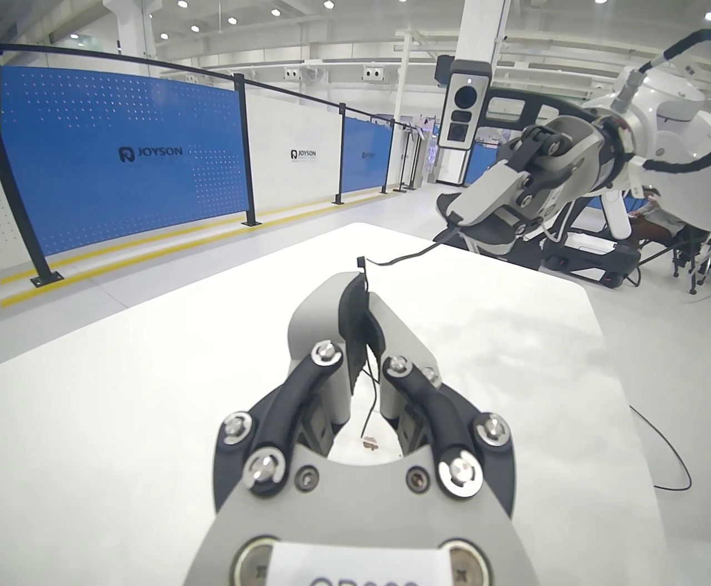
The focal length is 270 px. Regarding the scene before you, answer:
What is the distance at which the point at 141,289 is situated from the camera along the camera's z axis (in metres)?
1.46

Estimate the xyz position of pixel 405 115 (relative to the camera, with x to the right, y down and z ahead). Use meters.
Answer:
(0.793, -3.141, 4.595)

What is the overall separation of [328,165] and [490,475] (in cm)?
343.3

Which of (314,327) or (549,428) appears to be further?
(549,428)

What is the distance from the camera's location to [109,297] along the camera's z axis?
1.37m

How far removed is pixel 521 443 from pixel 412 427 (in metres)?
0.23

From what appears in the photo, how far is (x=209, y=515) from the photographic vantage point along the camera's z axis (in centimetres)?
17.2

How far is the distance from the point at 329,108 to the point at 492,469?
4125 millimetres

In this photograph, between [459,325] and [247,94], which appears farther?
[247,94]

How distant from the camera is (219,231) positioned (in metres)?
2.21

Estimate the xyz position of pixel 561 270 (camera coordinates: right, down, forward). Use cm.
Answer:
(169.0, -19.4, 218.7)

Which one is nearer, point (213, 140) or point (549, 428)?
point (549, 428)

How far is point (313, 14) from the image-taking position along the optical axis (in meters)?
4.13

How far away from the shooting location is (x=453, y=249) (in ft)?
2.16

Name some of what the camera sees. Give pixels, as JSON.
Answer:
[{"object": "black zip tie", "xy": [399, 259]}]

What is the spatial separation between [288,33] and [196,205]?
4487 mm

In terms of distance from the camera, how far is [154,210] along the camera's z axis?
174.7 cm

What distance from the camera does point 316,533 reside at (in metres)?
0.05
